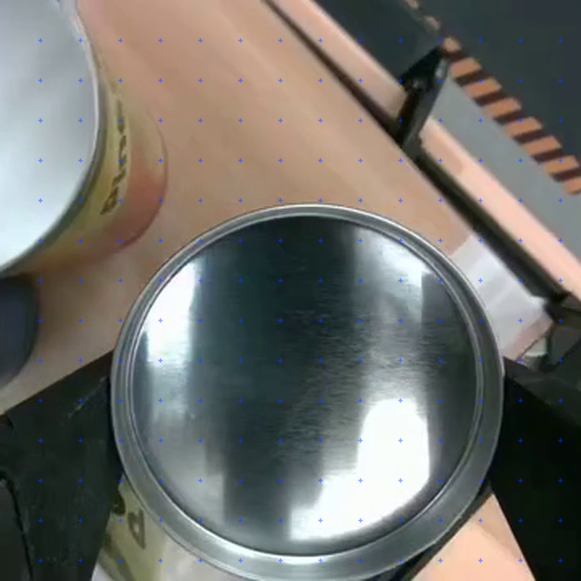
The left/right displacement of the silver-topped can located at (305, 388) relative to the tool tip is 0.1 inches to the left.
